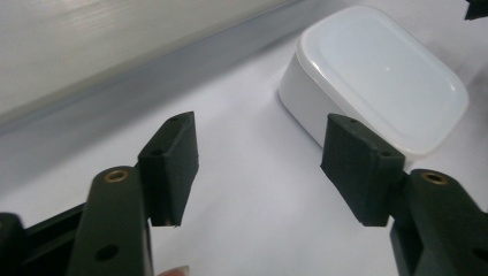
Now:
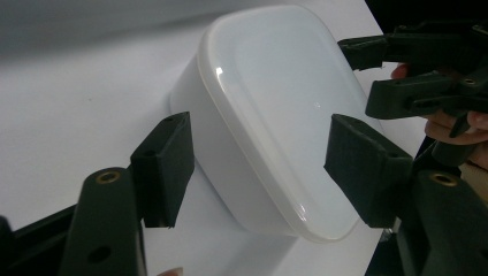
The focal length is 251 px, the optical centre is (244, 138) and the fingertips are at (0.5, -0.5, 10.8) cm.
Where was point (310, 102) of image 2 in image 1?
[383, 68]
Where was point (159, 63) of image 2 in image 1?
[266, 73]
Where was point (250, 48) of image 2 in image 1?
[330, 43]
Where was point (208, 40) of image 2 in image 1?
[303, 44]
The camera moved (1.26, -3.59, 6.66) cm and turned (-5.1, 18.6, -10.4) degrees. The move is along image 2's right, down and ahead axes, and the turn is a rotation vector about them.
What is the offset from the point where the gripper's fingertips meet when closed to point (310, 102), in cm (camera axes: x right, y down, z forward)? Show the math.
In image 1: (383, 68)
Lens distortion: small
With the camera's turn undone = (383, 68) rotated by (5.1, -18.6, 10.4) degrees = (303, 70)
Parallax in y = 70 - 102 = -32 px
Pixels from centre = 70 - 138 = -68 px
Depth = (focal length × move down - pixels from centre × move ahead) / parallax = (251 × (-3.59) - (-68) × 6.66) / (-32) = (-901.09 - (-452.88)) / (-32) = -448.21 / (-32) = 14.0 cm
Right of the camera = (x - centre x) × depth / focal length = (310 - 244) × 14.0 / 251 = 3.7 cm
Down from the camera = (y - centre y) × depth / focal length = (102 - 138) × 14.0 / 251 = -2.0 cm
From the fingertips = (right, down, depth) - fingertips = (3.7, -2.0, 14.0) - (0.5, -0.5, 10.8) = (3.2, -1.5, 3.2) cm
If I closed now, would that point be between the fingertips? no
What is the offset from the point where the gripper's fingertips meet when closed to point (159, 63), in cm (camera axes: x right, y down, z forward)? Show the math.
In image 1: (266, 73)
Lens distortion: small
With the camera's turn undone = (266, 73) rotated by (5.1, -18.6, 10.4) degrees = (197, 45)
Parallax in x = 197 - 159 = 38 px
Pixels from centre = 197 - 244 = -47 px
Depth = (focal length × move right - pixels from centre × move ahead) / parallax = (251 × 1.26 - (-47) × 6.66) / 38 = (316.26 - (-313.02)) / 38 = 629.28 / 38 = 16.6 cm
Right of the camera = (x - centre x) × depth / focal length = (159 - 244) × 16.6 / 251 = -5.6 cm
Down from the camera = (y - centre y) × depth / focal length = (63 - 138) × 16.6 / 251 = -5.0 cm
From the fingertips = (right, down, depth) - fingertips = (-5.6, -5.0, 16.6) - (0.5, -0.5, 10.8) = (-6.1, -4.5, 5.8) cm
If I closed now, would that point be between the fingertips? no
